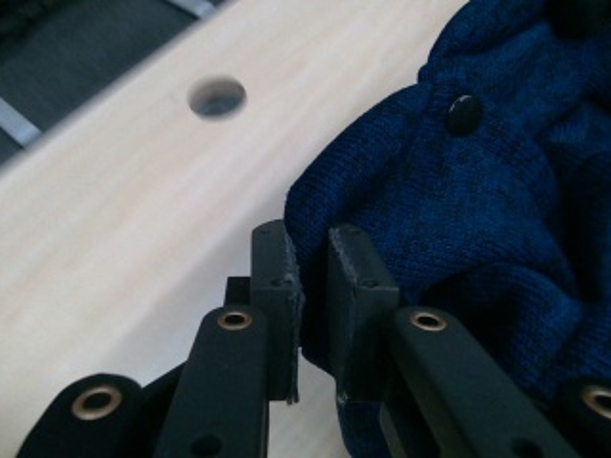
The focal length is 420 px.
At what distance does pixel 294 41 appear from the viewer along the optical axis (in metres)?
0.388

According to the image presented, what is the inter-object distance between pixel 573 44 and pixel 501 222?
0.088 meters

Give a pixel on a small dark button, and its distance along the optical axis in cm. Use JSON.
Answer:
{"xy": [464, 113], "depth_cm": 12.3}

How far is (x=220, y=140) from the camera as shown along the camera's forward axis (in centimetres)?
33.2

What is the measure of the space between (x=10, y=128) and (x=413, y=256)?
1502 mm

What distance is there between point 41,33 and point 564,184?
5.966ft

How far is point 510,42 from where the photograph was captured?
14.1 cm

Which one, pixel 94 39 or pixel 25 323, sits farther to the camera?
pixel 94 39

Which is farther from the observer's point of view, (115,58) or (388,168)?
(115,58)

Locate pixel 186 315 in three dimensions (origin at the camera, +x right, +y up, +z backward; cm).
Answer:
(-7.7, -5.6, -26.1)

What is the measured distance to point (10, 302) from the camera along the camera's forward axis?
266 millimetres

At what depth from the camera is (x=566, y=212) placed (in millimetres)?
150

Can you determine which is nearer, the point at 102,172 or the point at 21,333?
the point at 21,333

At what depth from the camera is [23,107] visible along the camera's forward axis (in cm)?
127.3

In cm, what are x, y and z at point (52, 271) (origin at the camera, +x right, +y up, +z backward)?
(-17.8, -3.0, -27.7)

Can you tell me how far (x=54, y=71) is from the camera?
1.348 metres

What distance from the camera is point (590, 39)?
0.155m

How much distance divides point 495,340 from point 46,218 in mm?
312
